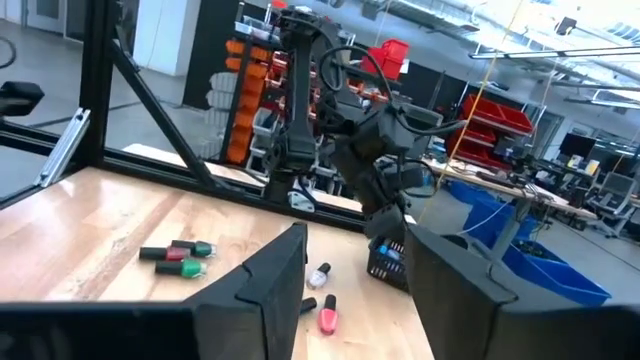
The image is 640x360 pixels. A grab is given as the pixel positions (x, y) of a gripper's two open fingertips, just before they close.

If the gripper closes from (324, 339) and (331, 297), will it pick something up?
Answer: Yes

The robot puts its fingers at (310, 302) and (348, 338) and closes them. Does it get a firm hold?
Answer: No

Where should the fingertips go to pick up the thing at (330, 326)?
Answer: [[310, 316], [341, 328]]

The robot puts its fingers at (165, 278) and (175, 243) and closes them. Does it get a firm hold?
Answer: Yes

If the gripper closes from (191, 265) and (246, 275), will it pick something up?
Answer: No

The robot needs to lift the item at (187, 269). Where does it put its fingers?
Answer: [[163, 244], [201, 280]]

